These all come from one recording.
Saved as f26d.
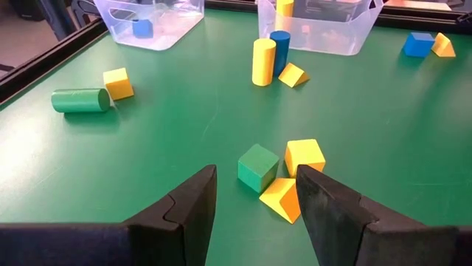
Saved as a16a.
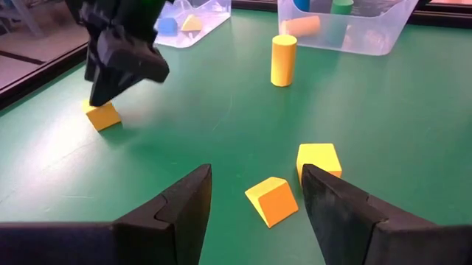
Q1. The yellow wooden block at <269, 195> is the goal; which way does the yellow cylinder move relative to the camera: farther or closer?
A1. closer

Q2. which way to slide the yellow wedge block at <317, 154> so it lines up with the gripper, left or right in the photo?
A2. left

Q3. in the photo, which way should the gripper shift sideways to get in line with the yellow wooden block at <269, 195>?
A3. right

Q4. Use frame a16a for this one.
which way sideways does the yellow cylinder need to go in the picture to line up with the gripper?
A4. left

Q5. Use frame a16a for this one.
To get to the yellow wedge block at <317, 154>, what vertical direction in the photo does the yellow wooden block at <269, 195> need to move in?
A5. up

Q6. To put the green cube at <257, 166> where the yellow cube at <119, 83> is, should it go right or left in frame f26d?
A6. left

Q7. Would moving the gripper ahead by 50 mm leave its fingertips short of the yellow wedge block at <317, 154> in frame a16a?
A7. Yes.

